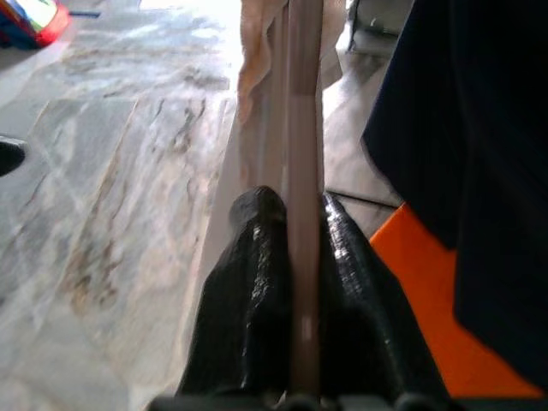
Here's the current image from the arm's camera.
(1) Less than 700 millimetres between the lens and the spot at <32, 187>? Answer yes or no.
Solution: No
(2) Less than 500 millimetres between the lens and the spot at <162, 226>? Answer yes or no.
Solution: No
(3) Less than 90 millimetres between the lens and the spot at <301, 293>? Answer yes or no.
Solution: Yes
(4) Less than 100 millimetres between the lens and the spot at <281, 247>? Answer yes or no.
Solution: Yes
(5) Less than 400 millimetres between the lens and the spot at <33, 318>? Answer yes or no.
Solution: No
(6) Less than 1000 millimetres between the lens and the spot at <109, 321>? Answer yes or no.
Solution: Yes
